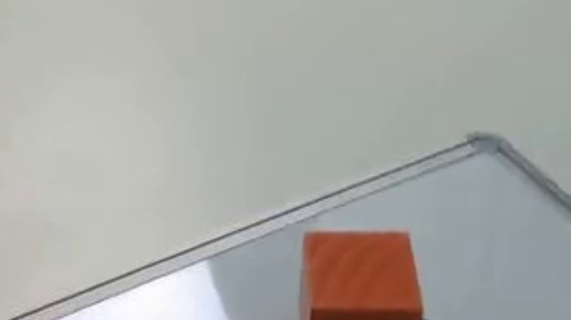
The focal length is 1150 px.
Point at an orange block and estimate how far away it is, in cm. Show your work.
Location: (360, 273)
Edge pixels: (303, 311), (420, 311)
Size in the image = 420 - 303 = 117 px
Real size ≈ 5.0 cm
Distance = focal length × real size / size in the image = 1150 × 5.0 / 117 = 49.1 cm
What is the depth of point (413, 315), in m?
0.494
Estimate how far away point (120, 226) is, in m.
0.671
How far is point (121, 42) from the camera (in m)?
0.821
